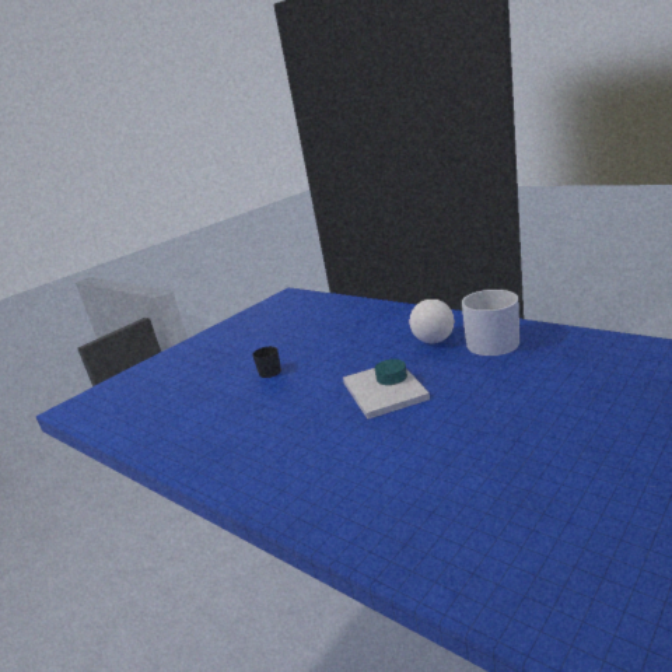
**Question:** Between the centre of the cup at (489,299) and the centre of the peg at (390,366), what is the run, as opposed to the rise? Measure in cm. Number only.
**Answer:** 17.0

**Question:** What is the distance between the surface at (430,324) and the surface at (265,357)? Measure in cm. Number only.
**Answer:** 24.5

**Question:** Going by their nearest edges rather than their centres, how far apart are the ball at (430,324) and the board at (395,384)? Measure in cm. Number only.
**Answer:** 5.7

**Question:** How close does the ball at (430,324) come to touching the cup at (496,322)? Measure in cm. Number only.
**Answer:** 1.9

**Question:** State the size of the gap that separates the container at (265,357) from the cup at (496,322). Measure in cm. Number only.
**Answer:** 27.7

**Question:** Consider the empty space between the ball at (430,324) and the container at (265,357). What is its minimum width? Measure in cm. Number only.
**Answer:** 20.1

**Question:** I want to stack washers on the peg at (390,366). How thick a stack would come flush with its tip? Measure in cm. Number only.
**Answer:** 1.7

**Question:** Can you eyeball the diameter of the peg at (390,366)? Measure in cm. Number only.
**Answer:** 4.2

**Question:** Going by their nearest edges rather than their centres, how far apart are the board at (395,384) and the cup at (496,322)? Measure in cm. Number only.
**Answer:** 10.3

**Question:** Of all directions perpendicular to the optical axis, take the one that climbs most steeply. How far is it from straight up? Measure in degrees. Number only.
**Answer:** 24

